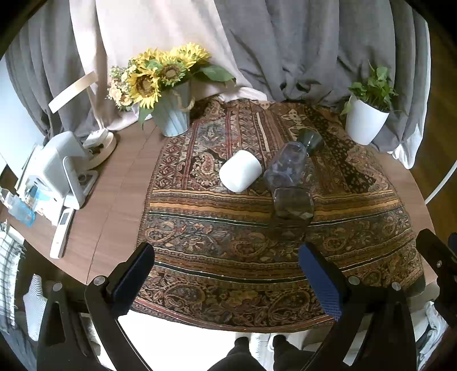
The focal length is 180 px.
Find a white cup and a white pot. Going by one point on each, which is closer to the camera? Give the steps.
White cup: at (240, 170), depth ≈ 32.6 cm
White pot: at (364, 120), depth ≈ 36.7 cm
Comparison: 32.6 < 36.7
Closer to the camera: white cup
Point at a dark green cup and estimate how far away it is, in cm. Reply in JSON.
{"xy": [311, 139], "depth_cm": 37.8}
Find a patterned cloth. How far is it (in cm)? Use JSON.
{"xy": [228, 245], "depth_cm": 29.6}
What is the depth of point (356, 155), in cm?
41.0
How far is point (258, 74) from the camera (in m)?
0.50
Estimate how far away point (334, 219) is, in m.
0.31
